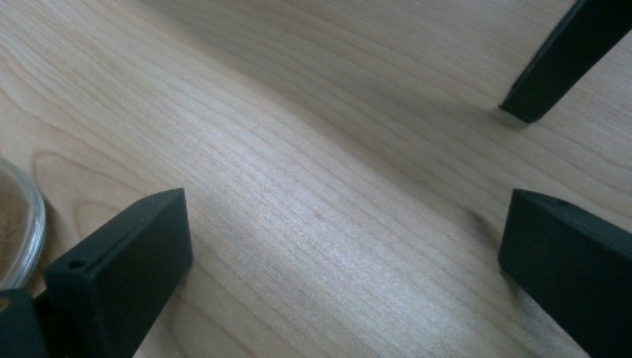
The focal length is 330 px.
Operator: Need the farther of the surface at x=416, y=105 and the low table located at x=559, y=57 from the camera.
Robot: surface at x=416, y=105
Operator: How far are the low table located at x=559, y=57 and the surface at x=99, y=188 from each other? Answer in cm. Roughly is fine. Just the number.
Robot: 15
Operator: the depth at the surface at x=506, y=102? Answer in cm. Roughly is fine. Just the number.
Robot: 11
Operator: What is the Euclidean distance between the surface at x=467, y=57 and the surface at x=506, y=102? Answer in cm. Roughly is fine. Just the number.
Robot: 3
Operator: How far away from the viewer does the surface at x=99, y=188 sit? Answer in cm. Roughly is fine. Just the number.
Robot: 11
Operator: The surface at x=318, y=139 — depth? Answer in cm. Roughly is fine. Just the number.
Robot: 11
Operator: So which is further, the surface at x=467, y=57 or the surface at x=455, y=325?
Robot: surface at x=467, y=57
Operator: Depth estimate for the surface at x=157, y=29, please. Answer in cm. Roughly is fine. Just the number.
Robot: 14
